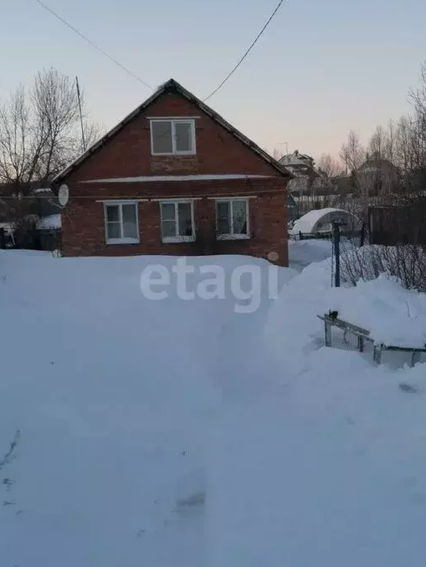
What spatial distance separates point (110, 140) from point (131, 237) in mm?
3326

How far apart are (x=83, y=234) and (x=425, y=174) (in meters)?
12.8

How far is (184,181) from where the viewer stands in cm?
1869

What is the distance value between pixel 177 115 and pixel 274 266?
6.41m

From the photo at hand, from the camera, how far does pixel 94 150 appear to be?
716 inches

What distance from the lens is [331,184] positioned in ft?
206

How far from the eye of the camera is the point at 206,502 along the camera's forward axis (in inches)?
148

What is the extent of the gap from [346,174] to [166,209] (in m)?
50.0

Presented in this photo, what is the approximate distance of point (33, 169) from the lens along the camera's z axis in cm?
3736

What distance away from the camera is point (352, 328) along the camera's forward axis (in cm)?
631

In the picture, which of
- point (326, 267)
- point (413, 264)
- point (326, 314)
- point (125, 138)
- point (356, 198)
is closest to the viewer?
point (326, 314)

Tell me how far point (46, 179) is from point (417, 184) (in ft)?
111

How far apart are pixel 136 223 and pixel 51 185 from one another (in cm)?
319

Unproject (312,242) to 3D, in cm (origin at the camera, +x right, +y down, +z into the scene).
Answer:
(506, -210, 2763)

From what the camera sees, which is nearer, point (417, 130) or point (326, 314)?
point (326, 314)

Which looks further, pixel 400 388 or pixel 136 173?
pixel 136 173

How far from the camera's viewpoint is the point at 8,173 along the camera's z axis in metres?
37.0

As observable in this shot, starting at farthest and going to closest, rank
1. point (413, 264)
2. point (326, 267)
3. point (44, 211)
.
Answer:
point (44, 211), point (326, 267), point (413, 264)

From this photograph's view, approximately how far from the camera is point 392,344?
18.3 ft

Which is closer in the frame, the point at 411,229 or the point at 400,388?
the point at 400,388

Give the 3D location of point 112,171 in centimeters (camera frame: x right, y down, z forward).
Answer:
(-341, -379, 1841)

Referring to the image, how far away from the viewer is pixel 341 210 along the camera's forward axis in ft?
110

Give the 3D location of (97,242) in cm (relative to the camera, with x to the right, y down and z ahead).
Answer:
(-398, -140, 1871)
